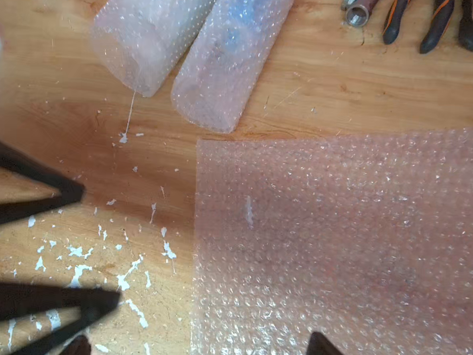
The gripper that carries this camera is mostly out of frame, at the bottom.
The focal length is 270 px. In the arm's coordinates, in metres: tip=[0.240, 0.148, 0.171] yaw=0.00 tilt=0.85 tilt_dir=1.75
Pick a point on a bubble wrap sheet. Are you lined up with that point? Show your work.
Bubble wrap sheet: at (411, 244)
Going straight down, the gripper lands at: (235, 326)
Gap right in the image ≈ 0.155 m
Gap up in the image ≈ 0.064 m
Image right, in the arm's axes = (cos(yaw), sin(yaw)) = (cos(0.00), sin(0.00)) = (1.000, 0.000)
Image up, in the arm's axes = (-sin(yaw), cos(yaw)) = (0.000, 1.000)
Move = gap right * image right + gap up * image up = 0.155 * (1.000, 0.000) + 0.064 * (0.000, 1.000) = (0.155, 0.064) m
Goal = tip + move = (0.240, 0.148) + (0.155, 0.064) = (0.395, 0.212) m
Distance to move = sqrt(0.155^2 + 0.064^2) = 0.168 m
Lined up (within 0.02 m)? 0.168 >= 0.02, so no
